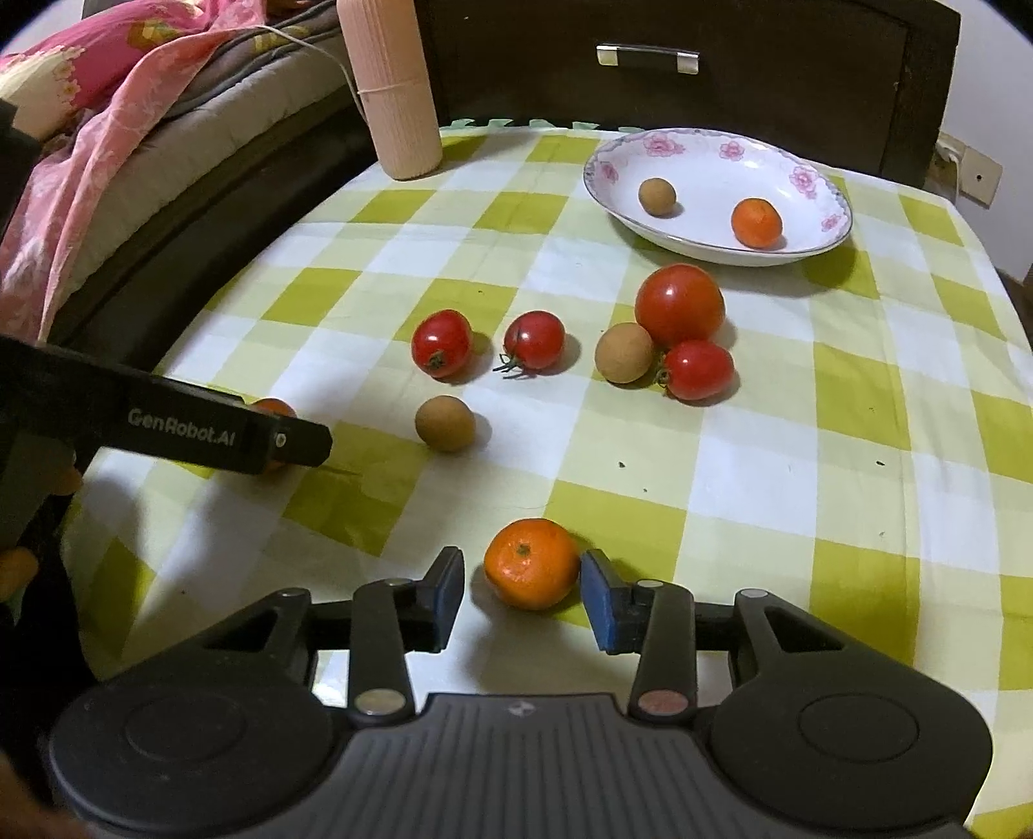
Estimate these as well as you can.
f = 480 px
To bring the metal handle horizontally closer to the small brown fruit near <446, 423>, is moving it rightward in the image the wrong way? Yes
Measured horizontally, which side edge of the photo is a longer distance from the white plate near <711, 170>: left or right? Left
A list of the two items meant to run from left to right was accidentally written right to left. Which item heads that mistaken list, the metal handle or the small brown fruit near <446, 423>? The metal handle
Suppose the photo is turned upside down. Does the metal handle end up nearer the top than the small brown fruit near <446, 423>? No
In 'the metal handle is ___ the camera than the small brown fruit near <446, 423>', which phrase, farther from or closer to, would make the sentence wrong? Closer to
